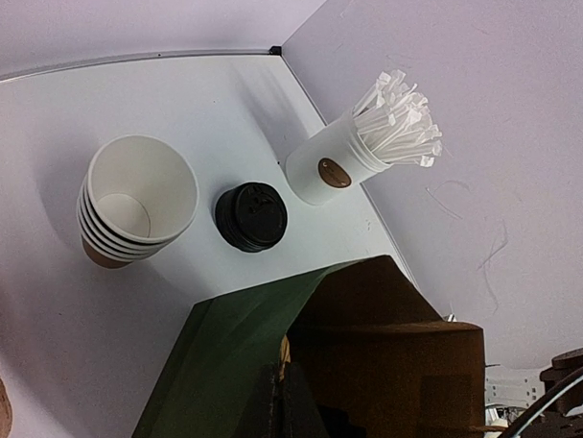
distance from the surface at column 152, row 243 to the surface at column 28, row 263 is roughly 171 mm
Of the surface at column 292, row 52 and the surface at column 182, row 73, the one farther from the camera is the surface at column 292, row 52.
The straight-line distance between the surface at column 220, row 17 and the surface at column 292, row 52 is 238 mm.
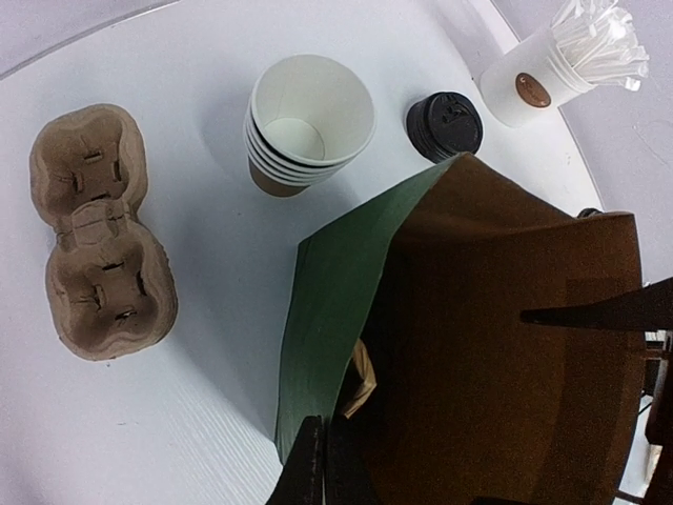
distance from the surface at column 547, row 439 to the surface at column 228, row 129 is roughly 380 mm
Of the surface at column 116, row 36 and the surface at column 537, row 285, the one farther from the camera is the surface at column 116, row 36.
The straight-line distance between the surface at column 85, row 33 and the surface at column 116, row 36 is 54 mm.
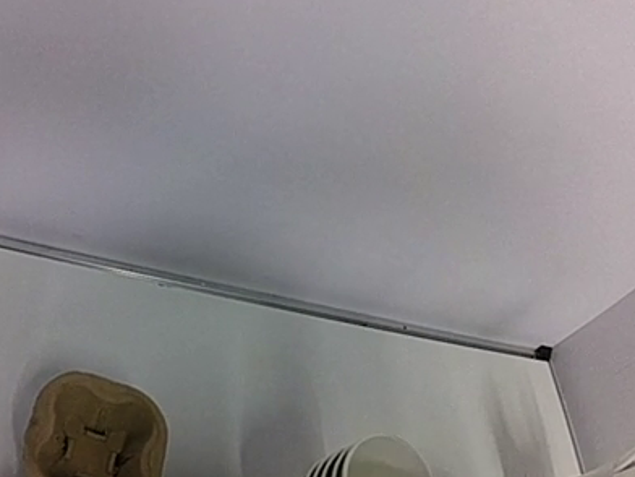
distance from the surface at column 580, row 174 to the surface at column 12, row 315 is roughly 606 mm
Of the surface at column 12, row 315 and the surface at column 305, row 333, the one farther from the camera is the surface at column 305, row 333.
The straight-line distance between the surface at column 329, row 362 and the surface at column 175, row 395 is 192 mm.
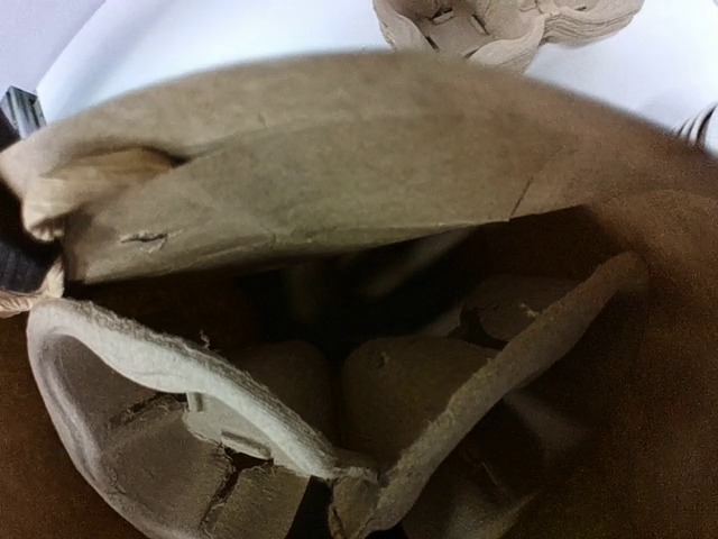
distance from the surface at column 651, row 46 to the surface at column 347, row 35 is roughly 282 mm
Of the surface at column 101, row 88 and the surface at column 357, row 45, the one farther from the camera is the surface at column 101, row 88.
The straight-line distance between the surface at column 357, row 45 and the surface at column 80, row 108 is 345 mm.
